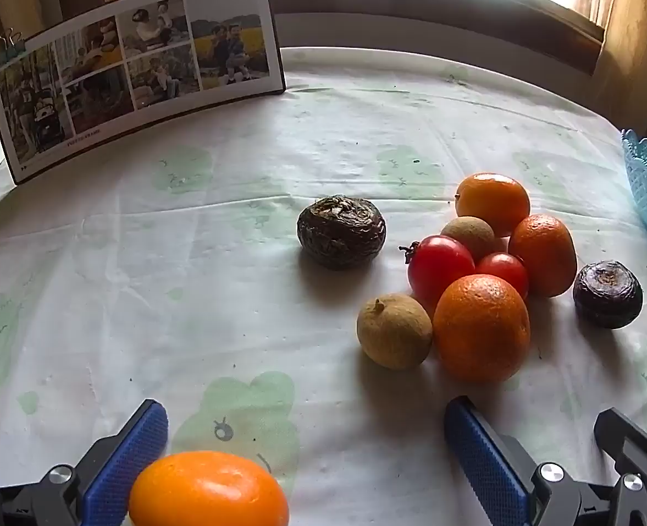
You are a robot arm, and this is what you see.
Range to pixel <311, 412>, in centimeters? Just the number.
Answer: 10.5
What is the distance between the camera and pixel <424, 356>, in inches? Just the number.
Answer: 4.3
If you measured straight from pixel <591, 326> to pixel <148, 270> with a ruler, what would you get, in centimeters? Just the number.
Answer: 22.3
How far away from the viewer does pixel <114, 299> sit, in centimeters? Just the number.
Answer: 13.5
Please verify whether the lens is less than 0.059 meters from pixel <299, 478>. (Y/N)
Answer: N
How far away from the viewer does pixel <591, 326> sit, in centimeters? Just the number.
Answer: 13.1
